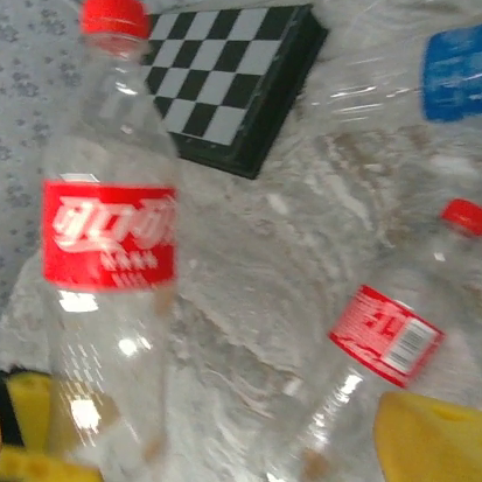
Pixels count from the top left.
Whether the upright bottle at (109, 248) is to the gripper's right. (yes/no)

No.

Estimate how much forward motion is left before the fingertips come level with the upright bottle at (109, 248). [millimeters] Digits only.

105

